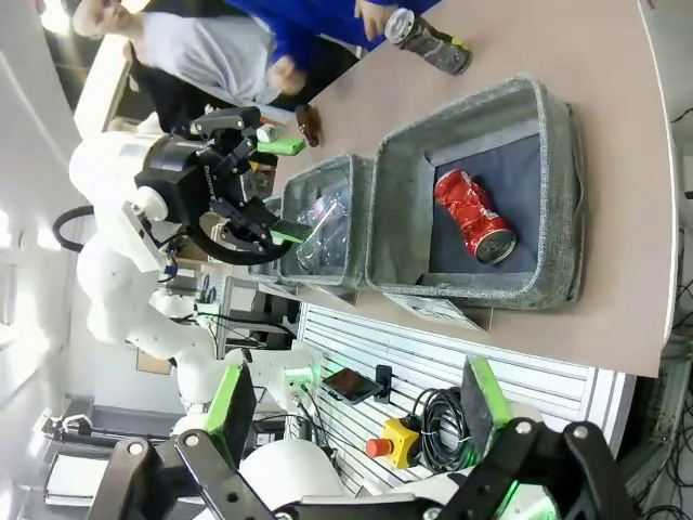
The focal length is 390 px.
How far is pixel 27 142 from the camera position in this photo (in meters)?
2.244

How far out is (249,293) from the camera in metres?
2.964

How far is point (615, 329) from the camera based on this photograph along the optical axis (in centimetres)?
30.6

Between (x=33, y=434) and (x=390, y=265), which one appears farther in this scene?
(x=33, y=434)

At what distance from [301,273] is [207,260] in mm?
2078

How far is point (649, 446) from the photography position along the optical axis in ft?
2.278

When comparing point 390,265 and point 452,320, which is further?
point 390,265

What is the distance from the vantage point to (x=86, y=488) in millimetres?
2534

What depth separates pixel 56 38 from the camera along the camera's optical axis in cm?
221.4

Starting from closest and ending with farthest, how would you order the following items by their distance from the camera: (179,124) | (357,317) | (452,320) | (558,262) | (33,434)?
(558,262), (452,320), (357,317), (179,124), (33,434)

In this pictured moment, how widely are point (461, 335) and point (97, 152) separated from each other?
0.512m

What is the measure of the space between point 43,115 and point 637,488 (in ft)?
13.205

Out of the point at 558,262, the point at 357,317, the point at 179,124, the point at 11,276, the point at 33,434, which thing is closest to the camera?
the point at 558,262

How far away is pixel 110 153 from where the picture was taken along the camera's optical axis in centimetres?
39.3

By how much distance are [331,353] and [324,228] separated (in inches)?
16.48

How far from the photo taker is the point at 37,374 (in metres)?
3.012

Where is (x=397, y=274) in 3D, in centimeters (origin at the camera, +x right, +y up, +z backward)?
(7.3, -1.0, -55.9)

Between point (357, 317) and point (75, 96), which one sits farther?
point (75, 96)

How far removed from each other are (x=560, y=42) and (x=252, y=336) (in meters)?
2.569

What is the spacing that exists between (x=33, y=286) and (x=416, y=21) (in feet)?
12.709

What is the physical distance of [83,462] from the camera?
2.936 m

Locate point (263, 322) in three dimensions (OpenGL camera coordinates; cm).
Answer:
(-58.4, -38.3, -269.6)

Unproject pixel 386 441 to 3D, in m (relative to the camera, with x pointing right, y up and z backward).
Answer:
(0.073, -0.327, -0.690)
